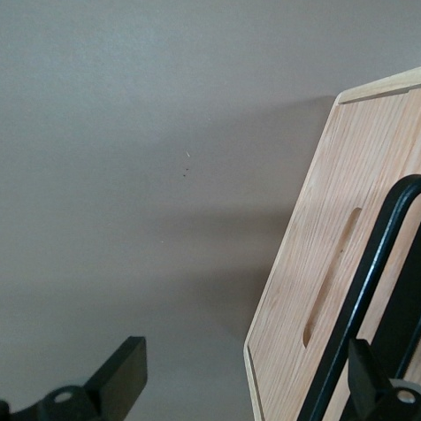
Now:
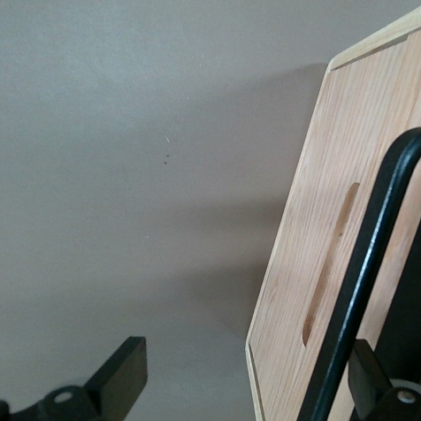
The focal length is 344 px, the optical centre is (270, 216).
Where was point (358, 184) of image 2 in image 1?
[360, 209]
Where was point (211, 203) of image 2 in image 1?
[223, 214]
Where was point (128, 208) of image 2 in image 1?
[147, 214]
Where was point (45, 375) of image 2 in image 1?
[56, 364]
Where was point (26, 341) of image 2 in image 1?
[41, 332]
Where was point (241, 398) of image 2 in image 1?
[235, 397]
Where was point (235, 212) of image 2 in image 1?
[244, 224]
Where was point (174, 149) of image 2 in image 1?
[193, 164]
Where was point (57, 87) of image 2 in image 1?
[93, 102]
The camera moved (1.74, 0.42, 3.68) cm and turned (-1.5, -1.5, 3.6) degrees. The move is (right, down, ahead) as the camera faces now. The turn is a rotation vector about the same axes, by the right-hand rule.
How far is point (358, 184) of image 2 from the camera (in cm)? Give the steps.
Same point in image 1: (360, 209)
Lens distortion: small
With the camera's turn undone = (360, 209) rotated by (1.5, 1.5, -3.6) degrees = (369, 194)
Parallax in x = 369 - 358 = 11 px
Pixels from centre = 369 - 270 = 99 px
Depth = (focal length × move right - pixels from centre × move ahead) / parallax = (344 × 1.74 - 99 × 3.68) / 11 = (598.56 - 364.32) / 11 = 234.24 / 11 = 21.3 cm
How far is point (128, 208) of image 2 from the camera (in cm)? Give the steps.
Same point in image 1: (147, 214)
Lens distortion: small
With the camera's turn undone = (147, 214) rotated by (1.5, 1.5, -3.6) degrees = (157, 212)
Parallax in x = 157 - 128 = 29 px
Pixels from centre = 157 - 270 = -113 px
Depth = (focal length × move right - pixels from centre × move ahead) / parallax = (344 × 1.74 - (-113) × 3.68) / 29 = (598.56 - (-415.84)) / 29 = 1014.4 / 29 = 35.0 cm
